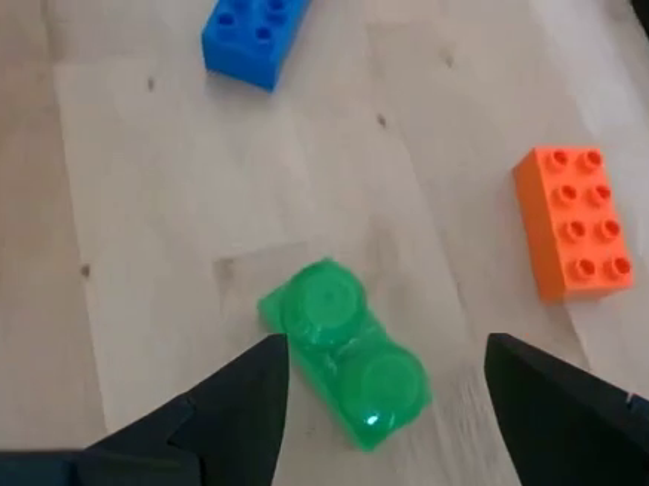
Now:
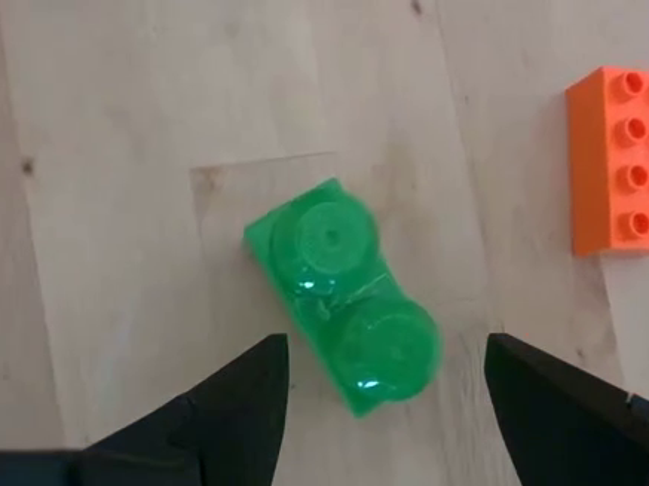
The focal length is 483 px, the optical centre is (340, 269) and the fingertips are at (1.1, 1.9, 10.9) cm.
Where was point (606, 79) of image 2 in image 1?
[539, 157]
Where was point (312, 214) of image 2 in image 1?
[311, 282]
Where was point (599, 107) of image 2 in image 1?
[537, 179]
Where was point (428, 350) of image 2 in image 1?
[418, 383]
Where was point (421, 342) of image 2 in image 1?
[410, 377]
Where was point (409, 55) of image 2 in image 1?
[380, 157]
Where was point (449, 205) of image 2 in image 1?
[427, 269]
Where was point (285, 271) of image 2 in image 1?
[294, 331]
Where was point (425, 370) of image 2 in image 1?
[418, 399]
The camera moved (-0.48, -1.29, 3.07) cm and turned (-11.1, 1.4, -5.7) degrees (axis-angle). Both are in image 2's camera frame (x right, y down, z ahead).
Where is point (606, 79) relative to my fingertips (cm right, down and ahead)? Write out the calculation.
Match in image 1: (539, 157)
Lens distortion: small
Corrected for the turn = (539, 157) rotated by (11.1, -1.4, 5.7) degrees = (553, 76)
Parallax in x = 553 - 606 = -53 px
Pixels from centre = 553 - 340 = 213 px
Depth = (focal length * move right - pixels from centre * move ahead) / parallax = (483 * (-0.48) - 213 * 3.07) / (-53) = (-231.84 - 653.91) / (-53) = -885.75 / (-53) = 16.7 cm
Right of the camera ≈ 9.3 cm
Down from the camera ≈ -6.7 cm
Offset = (right, down, depth) - fingertips = (9.3, -6.7, 16.7) - (1.1, 1.9, 10.9) = (8.2, -8.6, 5.8) cm
If I closed now, would that point be between the fingertips? no
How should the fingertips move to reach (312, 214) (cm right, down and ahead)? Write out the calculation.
Match in image 1: (311, 282)
Lens distortion: small
Corrected for the turn = (311, 282) rotated by (11.1, -1.4, 5.7) degrees = (302, 184)
Parallax in y = 184 - 214 = -30 px
Pixels from centre = 184 - 269 = -85 px
Depth = (focal length * move down - pixels from centre * move ahead) / parallax = (483 * (-1.29) - (-85) * 3.07) / (-30) = (-623.07 - (-260.95)) / (-30) = -362.12 / (-30) = 12.1 cm
Right of the camera = (x - centre x) * depth / focal length = (312 - 340) * 12.1 / 483 = -0.7 cm
Down from the camera = (y - centre y) * depth / focal length = (214 - 269) * 12.1 / 483 = -1.4 cm
Offset = (right, down, depth) - fingertips = (-0.7, -1.4, 12.1) - (1.1, 1.9, 10.9) = (-1.8, -3.3, 1.2) cm
If I closed now, would that point be between the fingertips? no
